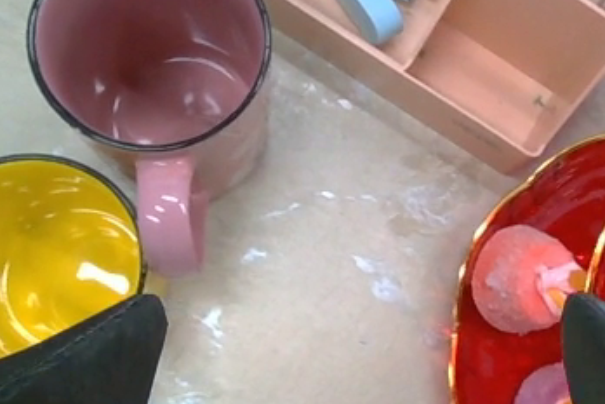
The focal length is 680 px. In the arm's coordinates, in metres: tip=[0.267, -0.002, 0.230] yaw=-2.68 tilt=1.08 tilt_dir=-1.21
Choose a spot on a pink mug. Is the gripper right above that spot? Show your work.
Pink mug: pixel (148, 28)
Where the gripper would land: (299, 337)
Gap right in the picture ≈ -0.078 m
Gap up in the picture ≈ 0.137 m
Picture right, in the arm's axes = (cos(yaw), sin(yaw)) = (cos(-2.68), sin(-2.68)) = (-0.895, -0.445)
Picture up, in the arm's axes = (-sin(yaw), cos(yaw)) = (0.445, -0.895)
Move = gap right × picture right + gap up × picture up = -0.078 × (-0.895, -0.445) + 0.137 × (0.445, -0.895) = (0.131, -0.088) m
Target = tip + move = (0.267, -0.002) + (0.131, -0.088) = (0.398, -0.090) m
Length of the move = √(0.131² + (-0.088)²) = 0.158 m
Lined up (within 0.02 m)? 0.158 ≥ 0.02, so no
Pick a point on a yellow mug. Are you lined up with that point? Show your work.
Yellow mug: pixel (25, 246)
Where the gripper would land: (299, 337)
Gap right in the picture ≈ -0.134 m
Gap up in the picture ≈ 0.041 m
Picture right, in the arm's axes = (cos(yaw), sin(yaw)) = (cos(-2.68), sin(-2.68)) = (-0.895, -0.445)
Picture up, in the arm's axes = (-sin(yaw), cos(yaw)) = (0.445, -0.895)
Move = gap right × picture right + gap up × picture up = -0.134 × (-0.895, -0.445) + 0.041 × (0.445, -0.895) = (0.138, 0.023) m
Target = tip + move = (0.267, -0.002) + (0.138, 0.023) = (0.405, 0.021) m
Length of the move = √(0.138² + 0.023²) = 0.140 m
Lined up (within 0.02 m)? 0.140 ≥ 0.02, so no
